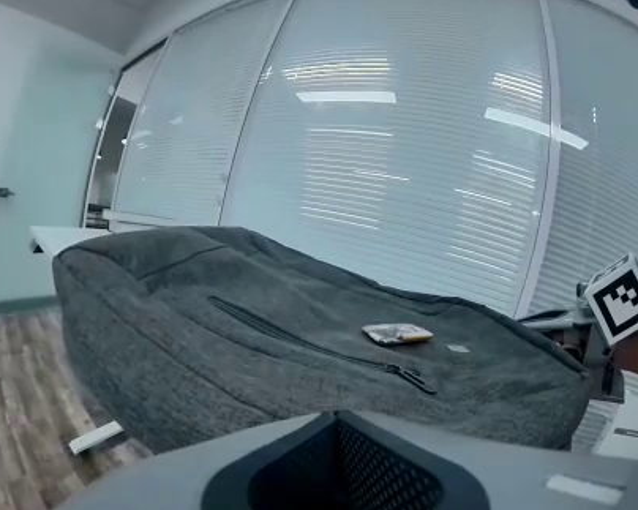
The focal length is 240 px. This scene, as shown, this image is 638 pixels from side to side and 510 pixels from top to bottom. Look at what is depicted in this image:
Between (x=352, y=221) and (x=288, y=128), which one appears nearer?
(x=352, y=221)

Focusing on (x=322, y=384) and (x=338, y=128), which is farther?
(x=338, y=128)

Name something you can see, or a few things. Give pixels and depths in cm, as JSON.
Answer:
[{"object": "bag", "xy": [307, 341], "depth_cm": 17.6}]

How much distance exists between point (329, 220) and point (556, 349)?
70.7cm

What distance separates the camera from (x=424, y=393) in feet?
0.42

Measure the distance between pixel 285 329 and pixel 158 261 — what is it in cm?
11.5

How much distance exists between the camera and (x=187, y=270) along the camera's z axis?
189 mm

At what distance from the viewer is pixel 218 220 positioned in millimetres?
993

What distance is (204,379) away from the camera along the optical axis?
96mm

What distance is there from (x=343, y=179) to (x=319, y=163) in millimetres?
111

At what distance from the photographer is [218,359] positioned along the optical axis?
115 mm

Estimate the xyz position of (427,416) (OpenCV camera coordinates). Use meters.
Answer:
(0.061, 0.090, 0.106)

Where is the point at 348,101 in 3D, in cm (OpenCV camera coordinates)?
(9.6, -55.5, 80.4)

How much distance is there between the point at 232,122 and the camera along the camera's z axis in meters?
1.01

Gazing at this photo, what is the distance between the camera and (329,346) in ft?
0.58

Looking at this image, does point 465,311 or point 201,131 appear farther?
point 201,131

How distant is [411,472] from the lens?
0.05 meters

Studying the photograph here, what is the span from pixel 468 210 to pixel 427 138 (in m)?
0.26
